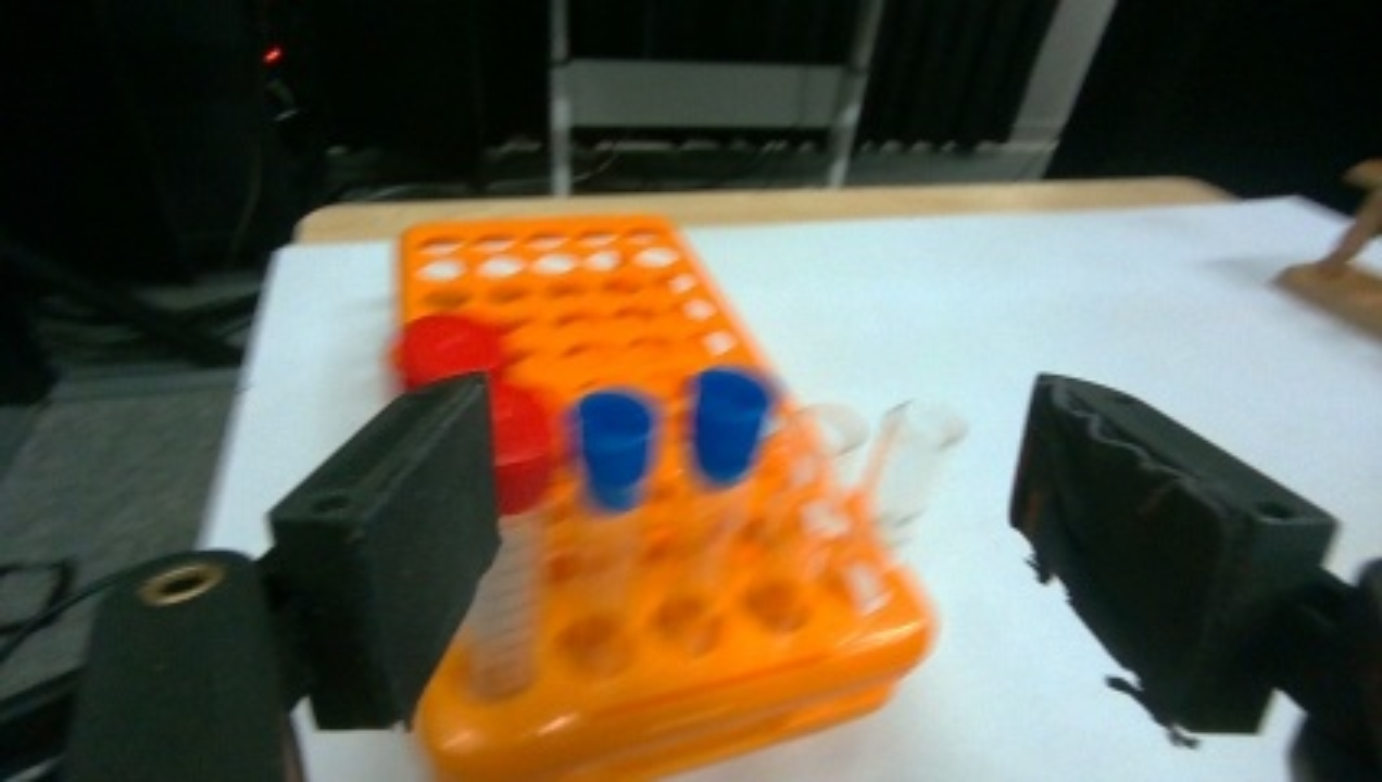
Could you tell me how long the blue cap at (731,392) is in the real world? Tell me briefly.
Somewhere around 2.2 cm.
What is the depth value of the orange rack at (591,288)? Tell me briefly.
Maybe 29.0 cm.
What distance is the blue cap at (731,392) from the camera at? Answer in a sentence.
It's 13.3 cm away.
The blue cap at (731,392) width? Tell me briefly.
Looks like 1.2 cm.
